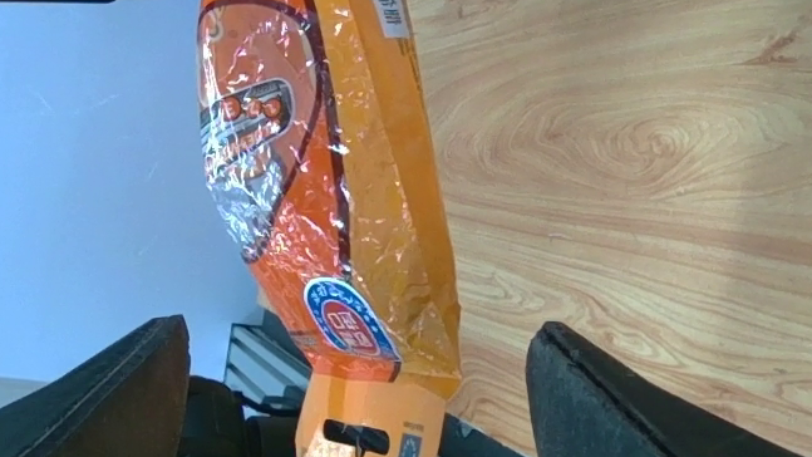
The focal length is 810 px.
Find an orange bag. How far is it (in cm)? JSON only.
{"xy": [313, 119], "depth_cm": 16.2}
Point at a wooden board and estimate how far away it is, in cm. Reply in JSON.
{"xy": [787, 0], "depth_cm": 31.5}
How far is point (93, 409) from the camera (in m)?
0.098
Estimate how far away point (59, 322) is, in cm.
84.9
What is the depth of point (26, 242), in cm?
82.8
